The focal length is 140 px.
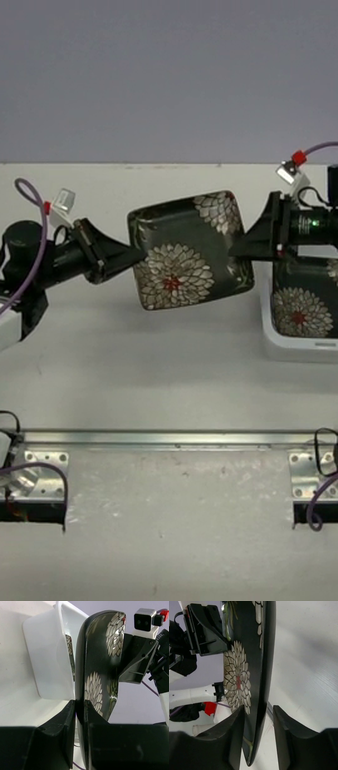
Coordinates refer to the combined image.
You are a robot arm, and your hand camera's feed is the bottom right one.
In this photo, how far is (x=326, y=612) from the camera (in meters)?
0.352

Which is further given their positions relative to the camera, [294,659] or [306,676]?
[294,659]

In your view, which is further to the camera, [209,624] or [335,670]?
[335,670]

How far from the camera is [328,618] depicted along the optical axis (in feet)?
1.138

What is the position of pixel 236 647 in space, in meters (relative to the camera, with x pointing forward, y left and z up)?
(0.230, 0.028, 0.062)

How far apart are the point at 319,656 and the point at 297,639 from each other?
101 millimetres

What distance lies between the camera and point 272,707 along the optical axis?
537mm

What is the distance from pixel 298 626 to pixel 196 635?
308mm

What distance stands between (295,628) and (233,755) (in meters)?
0.446

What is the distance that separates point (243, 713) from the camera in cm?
13.4

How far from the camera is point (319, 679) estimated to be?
14.48 inches

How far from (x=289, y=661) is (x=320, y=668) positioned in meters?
0.121

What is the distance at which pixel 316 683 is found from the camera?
375 mm

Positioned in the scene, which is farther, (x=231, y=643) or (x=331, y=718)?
(x=331, y=718)

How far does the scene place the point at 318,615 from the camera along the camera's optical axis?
0.371m

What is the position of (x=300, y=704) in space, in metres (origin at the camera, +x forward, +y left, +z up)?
(0.422, -0.144, -0.058)

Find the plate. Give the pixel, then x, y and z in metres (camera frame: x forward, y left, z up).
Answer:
[251,653], at (0.171, 0.003, 0.039)

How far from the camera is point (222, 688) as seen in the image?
0.618 metres
